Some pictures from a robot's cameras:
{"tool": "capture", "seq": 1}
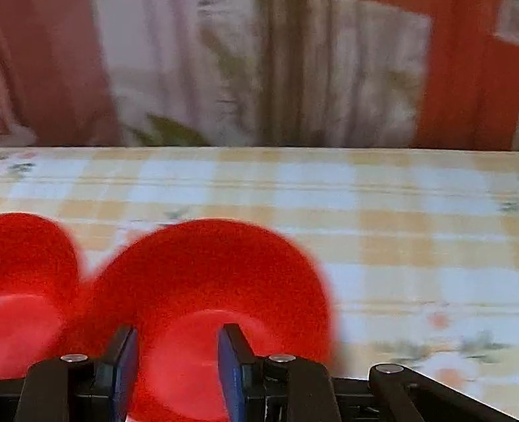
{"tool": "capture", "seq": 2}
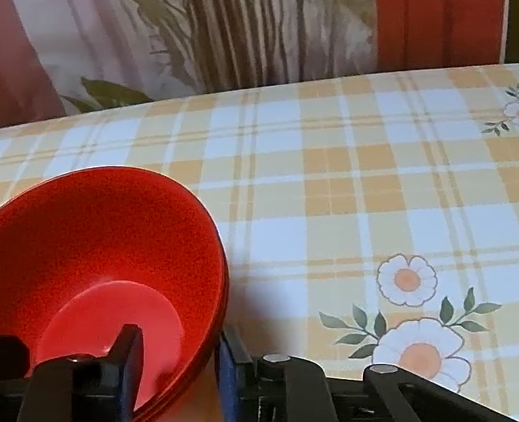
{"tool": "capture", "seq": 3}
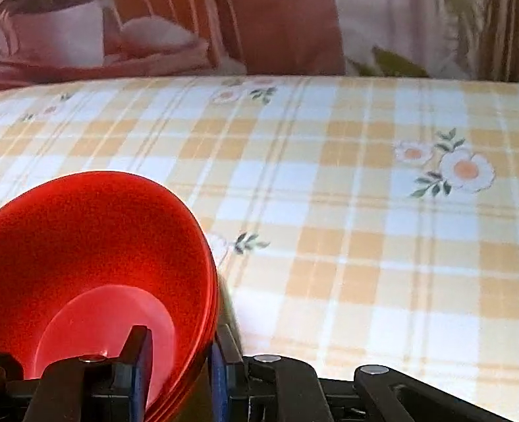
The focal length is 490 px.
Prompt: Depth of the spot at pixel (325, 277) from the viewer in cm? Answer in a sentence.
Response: It's about 27.0 centimetres away.

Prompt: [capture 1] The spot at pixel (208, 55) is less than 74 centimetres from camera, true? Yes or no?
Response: Yes

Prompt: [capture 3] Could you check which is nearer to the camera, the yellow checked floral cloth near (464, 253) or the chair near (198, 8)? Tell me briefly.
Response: The yellow checked floral cloth, it seems.

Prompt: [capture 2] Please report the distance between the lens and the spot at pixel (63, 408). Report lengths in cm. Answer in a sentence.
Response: The depth is 7.2 centimetres.

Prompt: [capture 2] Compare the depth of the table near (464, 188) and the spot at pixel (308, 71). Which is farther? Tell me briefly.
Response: The spot at pixel (308, 71), I'd say.

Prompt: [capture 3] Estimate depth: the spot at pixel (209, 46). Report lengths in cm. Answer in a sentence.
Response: I'd estimate 52.5 centimetres.

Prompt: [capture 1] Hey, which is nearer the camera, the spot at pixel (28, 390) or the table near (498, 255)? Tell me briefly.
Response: The spot at pixel (28, 390), I think.

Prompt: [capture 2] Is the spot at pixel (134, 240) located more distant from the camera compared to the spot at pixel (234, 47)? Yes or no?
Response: No

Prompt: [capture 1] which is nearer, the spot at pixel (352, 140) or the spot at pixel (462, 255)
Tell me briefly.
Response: Should be the spot at pixel (462, 255).

